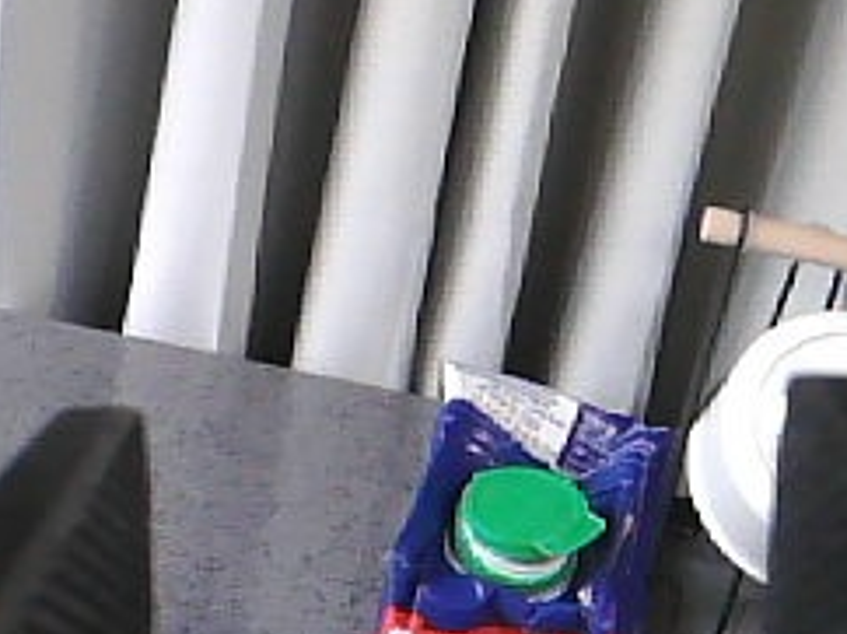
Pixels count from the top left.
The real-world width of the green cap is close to 1.2 in.
